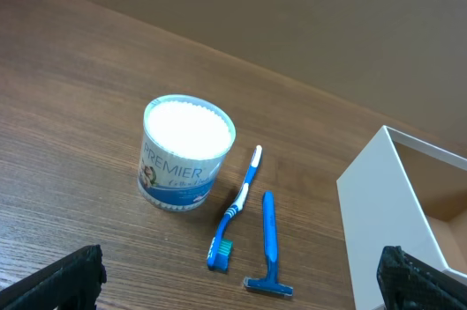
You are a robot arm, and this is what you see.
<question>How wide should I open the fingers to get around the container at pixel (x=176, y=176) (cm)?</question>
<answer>roughly 6.8 centimetres</answer>
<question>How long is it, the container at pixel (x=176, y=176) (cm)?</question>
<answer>roughly 10.7 centimetres</answer>
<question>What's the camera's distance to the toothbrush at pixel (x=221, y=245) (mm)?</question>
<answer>roughly 254 millimetres</answer>
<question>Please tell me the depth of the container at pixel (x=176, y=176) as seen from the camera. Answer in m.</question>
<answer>roughly 0.238 metres</answer>
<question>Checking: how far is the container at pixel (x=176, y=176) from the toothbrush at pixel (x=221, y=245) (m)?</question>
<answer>roughly 0.074 metres</answer>
